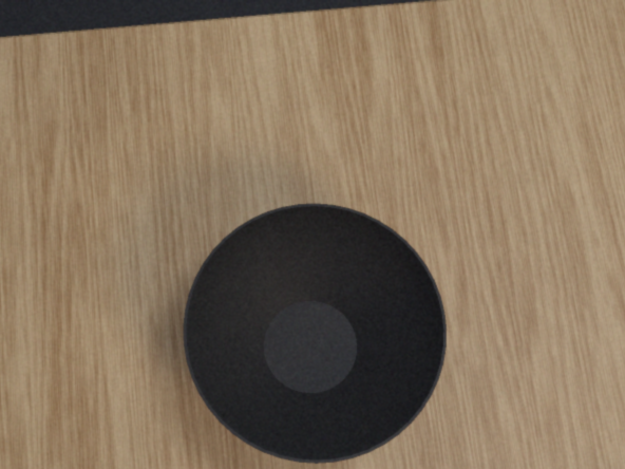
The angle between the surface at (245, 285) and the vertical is 43 deg.
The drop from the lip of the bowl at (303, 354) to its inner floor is 0.04 meters.
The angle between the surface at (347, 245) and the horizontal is 52 deg.
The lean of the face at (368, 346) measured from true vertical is 50 deg.
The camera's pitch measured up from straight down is 17 deg.
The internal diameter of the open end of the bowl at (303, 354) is 0.11 meters.
